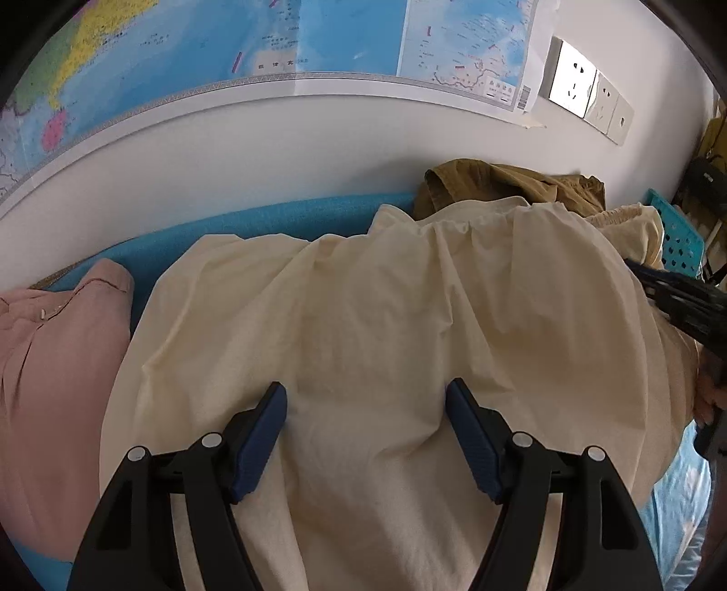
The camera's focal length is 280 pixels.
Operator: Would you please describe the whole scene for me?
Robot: A large cream piece of fabric fills the middle of the view, with the dark gripper's fingers in front of it and pink and brown cloth nearby. Behind them is a white wall with a colourful map and some sockets or switches. At the right edge, a hand and part of another black device can be seen.
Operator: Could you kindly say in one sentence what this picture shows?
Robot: The picture shows a gripper's dark fingers in front of a large piece of cream fabric, with other cloth items around it and a map on the white wall behind.
Operator: Would the brown garment near x=509, y=182 be more than 95mm from the camera in this shot? (yes/no)
Robot: yes
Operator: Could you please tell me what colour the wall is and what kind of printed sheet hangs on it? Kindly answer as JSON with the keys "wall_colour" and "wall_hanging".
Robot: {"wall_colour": "white", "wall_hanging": "map"}
